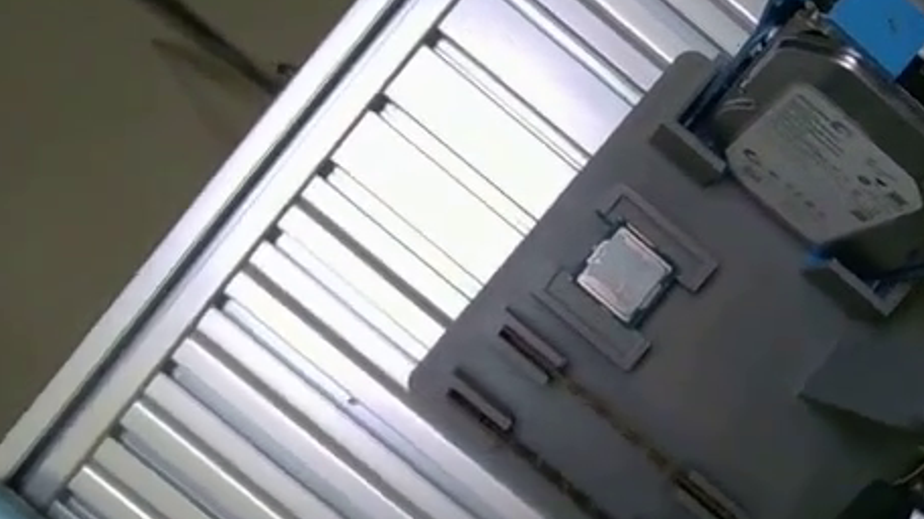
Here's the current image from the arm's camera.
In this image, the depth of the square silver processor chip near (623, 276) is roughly 0.357m.
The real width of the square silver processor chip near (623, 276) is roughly 0.036m.
